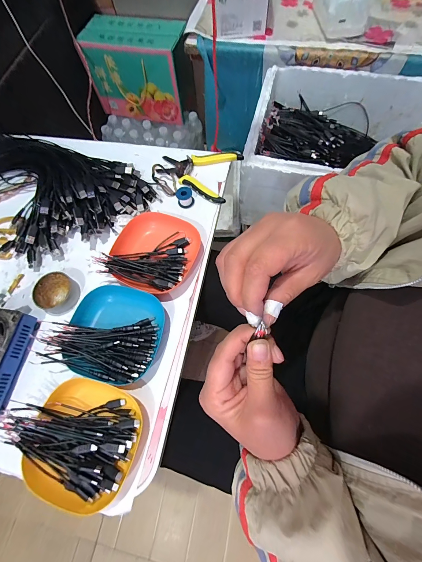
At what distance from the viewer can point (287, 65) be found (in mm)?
650

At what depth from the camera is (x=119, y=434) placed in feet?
1.146

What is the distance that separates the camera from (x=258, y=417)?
19.8cm

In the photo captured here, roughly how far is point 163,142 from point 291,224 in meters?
0.936

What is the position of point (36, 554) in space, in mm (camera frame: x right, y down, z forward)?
(-473, 743, 724)

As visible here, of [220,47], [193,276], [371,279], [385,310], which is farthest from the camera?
[220,47]

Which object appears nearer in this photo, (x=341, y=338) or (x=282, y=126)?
(x=341, y=338)

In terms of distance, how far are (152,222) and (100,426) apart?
31.6 centimetres

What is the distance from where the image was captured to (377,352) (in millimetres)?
227

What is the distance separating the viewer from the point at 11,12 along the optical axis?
60.9 centimetres

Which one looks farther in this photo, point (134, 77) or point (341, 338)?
point (134, 77)

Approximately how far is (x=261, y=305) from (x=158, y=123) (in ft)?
3.340

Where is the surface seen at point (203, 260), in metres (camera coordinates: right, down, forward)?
(-0.013, -0.035, 0.454)

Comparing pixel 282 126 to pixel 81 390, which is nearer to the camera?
pixel 81 390

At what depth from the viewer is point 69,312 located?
1.444 feet

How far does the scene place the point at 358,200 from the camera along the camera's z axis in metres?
0.229

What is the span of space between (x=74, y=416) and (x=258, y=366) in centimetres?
29.5

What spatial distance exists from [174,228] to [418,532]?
17.03 inches

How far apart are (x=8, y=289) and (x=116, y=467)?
0.342 meters

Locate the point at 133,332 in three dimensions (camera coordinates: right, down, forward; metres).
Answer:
(-0.115, 0.077, 0.396)

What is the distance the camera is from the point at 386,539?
190 mm

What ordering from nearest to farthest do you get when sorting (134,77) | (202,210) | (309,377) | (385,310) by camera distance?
(385,310) < (309,377) < (202,210) < (134,77)

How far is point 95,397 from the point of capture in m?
0.380
